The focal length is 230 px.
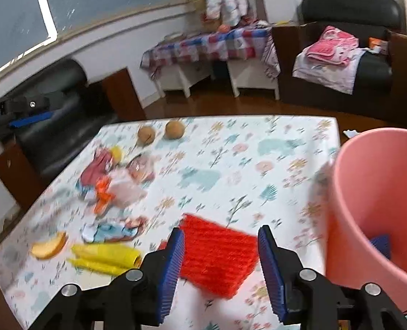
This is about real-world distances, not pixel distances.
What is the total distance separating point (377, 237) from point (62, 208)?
21.49 inches

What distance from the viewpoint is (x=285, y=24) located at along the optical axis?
115.6 centimetres

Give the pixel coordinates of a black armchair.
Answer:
(351, 10)

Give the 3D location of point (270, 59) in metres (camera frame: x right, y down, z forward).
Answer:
(0.404, -0.661, 1.254)

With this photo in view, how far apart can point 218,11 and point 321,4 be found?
31.13 inches

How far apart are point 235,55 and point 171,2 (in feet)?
4.112

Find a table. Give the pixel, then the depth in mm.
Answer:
(292, 139), 304 mm

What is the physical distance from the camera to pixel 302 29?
1058mm

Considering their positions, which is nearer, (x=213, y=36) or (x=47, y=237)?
(x=47, y=237)

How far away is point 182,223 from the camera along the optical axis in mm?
227

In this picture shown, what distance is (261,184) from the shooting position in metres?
0.256

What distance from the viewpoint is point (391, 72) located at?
794 mm

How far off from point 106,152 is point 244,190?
206 mm

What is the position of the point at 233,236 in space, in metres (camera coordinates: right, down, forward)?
(0.025, 0.062, 0.189)

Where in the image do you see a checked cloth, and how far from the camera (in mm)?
(205,43), 1494 mm

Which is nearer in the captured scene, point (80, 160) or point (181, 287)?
point (181, 287)

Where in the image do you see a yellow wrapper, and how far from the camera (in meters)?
(106, 257), 0.205 meters

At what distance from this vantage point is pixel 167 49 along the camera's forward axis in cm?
173.8

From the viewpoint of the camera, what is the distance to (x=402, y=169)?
21.8 cm

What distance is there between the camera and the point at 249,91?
1.724m

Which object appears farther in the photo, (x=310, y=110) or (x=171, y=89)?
(x=171, y=89)
